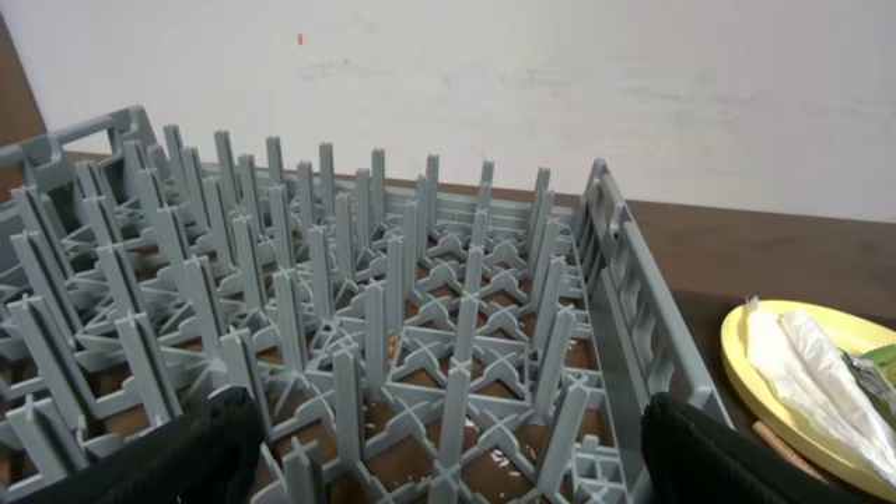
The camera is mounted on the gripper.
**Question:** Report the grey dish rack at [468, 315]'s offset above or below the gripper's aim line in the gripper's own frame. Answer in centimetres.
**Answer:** Down by 7.1 centimetres.

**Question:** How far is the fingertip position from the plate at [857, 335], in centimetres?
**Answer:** 43.5 centimetres.

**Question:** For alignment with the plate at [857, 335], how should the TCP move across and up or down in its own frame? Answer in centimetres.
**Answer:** Right by 33.5 centimetres / down by 15.2 centimetres.

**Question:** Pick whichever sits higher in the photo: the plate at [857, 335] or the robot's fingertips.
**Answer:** The plate at [857, 335].

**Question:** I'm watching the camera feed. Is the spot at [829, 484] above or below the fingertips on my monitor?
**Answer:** Below.

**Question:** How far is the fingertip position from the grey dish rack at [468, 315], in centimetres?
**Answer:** 15.9 centimetres.

